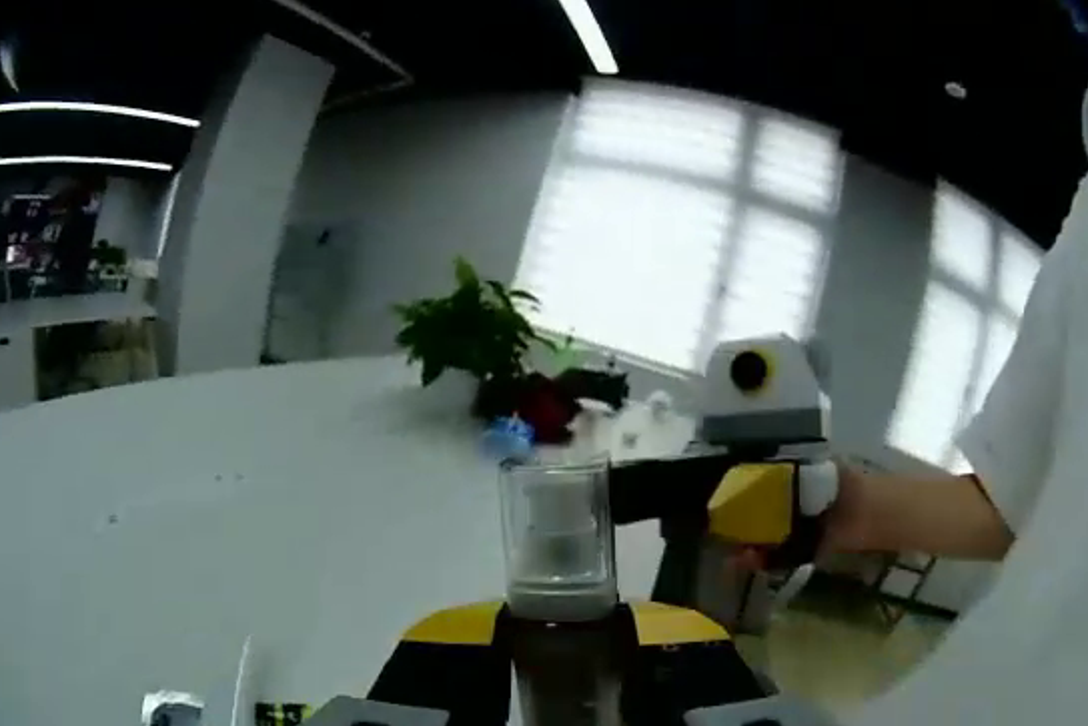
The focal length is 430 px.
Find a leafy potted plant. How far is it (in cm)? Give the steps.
Position in the image: (473, 329)
Endpoints: (444, 297), (513, 386)
Size in pixels = sqrt((513 - 444)^2 + (386 - 297)^2) = 113 px
Physical size: about 28.3 cm
Depth = focal length * physical size / size in pixels = 430 * 28.3 / 113 = 107.7 cm
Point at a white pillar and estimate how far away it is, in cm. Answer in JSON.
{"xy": [241, 167], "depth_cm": 167.7}
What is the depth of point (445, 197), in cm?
236.3
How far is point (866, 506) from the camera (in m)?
0.223
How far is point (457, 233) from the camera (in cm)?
238.1
